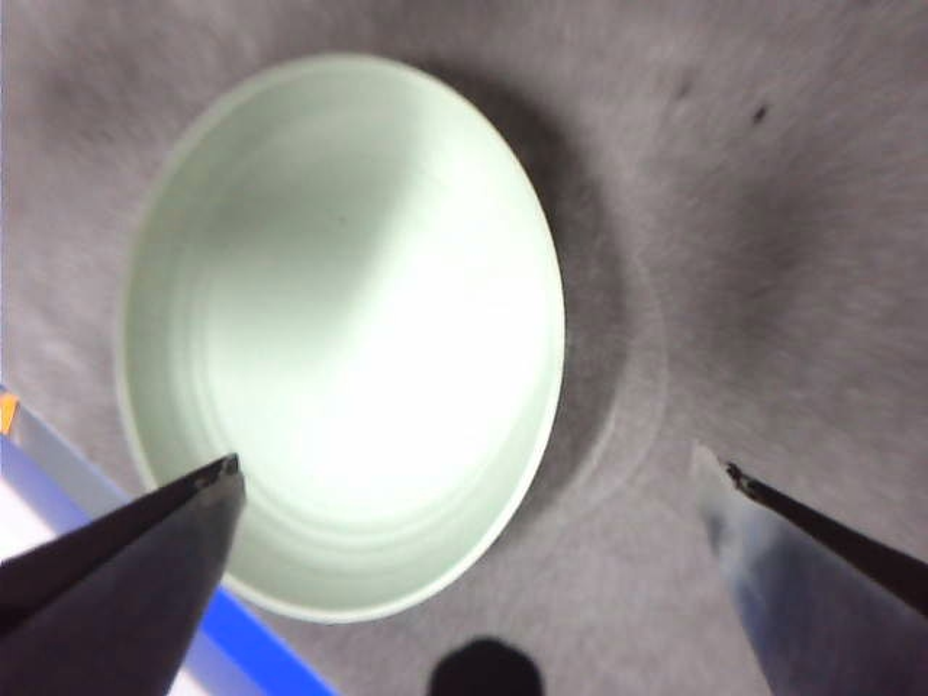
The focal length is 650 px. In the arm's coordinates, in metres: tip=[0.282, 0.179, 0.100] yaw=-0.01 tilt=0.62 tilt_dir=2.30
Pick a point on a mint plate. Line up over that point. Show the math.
Mint plate: at (350, 321)
Where the gripper would land: (591, 445)
Offset right in the picture ≈ -0.092 m
Offset up in the picture ≈ 0.043 m
Picture right, in the arm's axes = (cos(yaw), sin(yaw)) = (cos(-0.01), sin(-0.01)) = (1.000, -0.010)
Picture up, in the arm's axes = (-sin(yaw), cos(yaw)) = (0.010, 1.000)
Move = offset right * picture right + offset up * picture up = -0.092 * (1.000, -0.010) + 0.043 * (0.010, 1.000) = (-0.092, 0.044) m
Target = tip + move = (0.282, 0.179) + (-0.092, 0.044) = (0.190, 0.223) m
Length of the move = sqrt((-0.092)^2 + 0.044^2) = 0.102 m
Lined up to begin with (within 0.02 m)? 0.102 >= 0.02, so no
